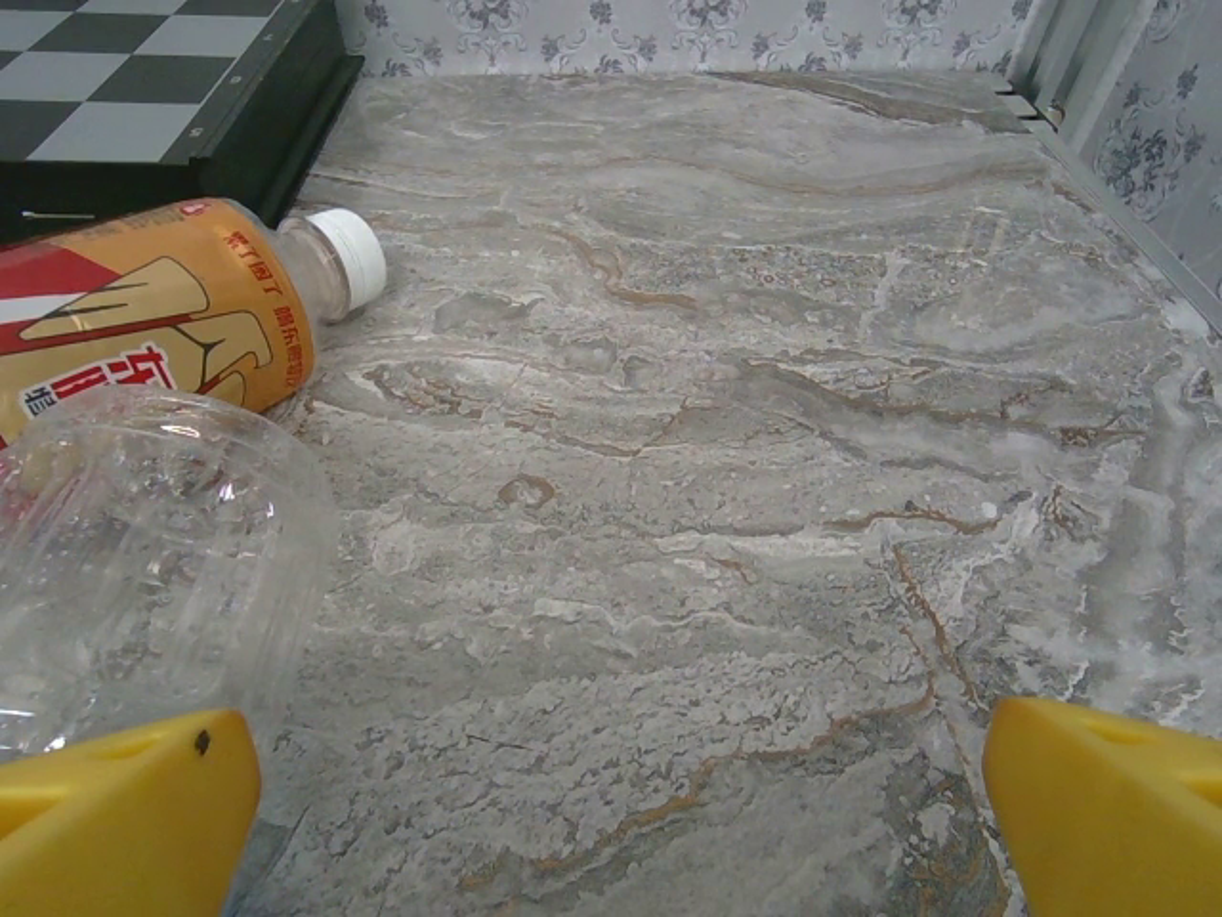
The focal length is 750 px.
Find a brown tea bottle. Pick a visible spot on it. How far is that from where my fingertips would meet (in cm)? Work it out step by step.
Where the fingertips would meet: at (622, 741), depth: about 9.3 cm
Brown tea bottle: at (163, 316), depth: about 17.1 cm
Ahead = object depth - fingertip depth = 17.1 - 9.3 = 7.8 cm
Right of the fingertips: about -10.5 cm
Down from the fingertips: about -6.9 cm
Distance = sqrt(ahead^2 + right^2 + down^2) = sqrt(7.8^2 + (-10.5)^2 + (-6.9)^2) = 14.8 cm
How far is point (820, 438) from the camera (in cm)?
21.4
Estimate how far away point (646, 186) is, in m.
0.303
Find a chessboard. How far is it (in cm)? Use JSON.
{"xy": [153, 85], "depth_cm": 26.6}
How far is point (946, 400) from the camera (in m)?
0.225
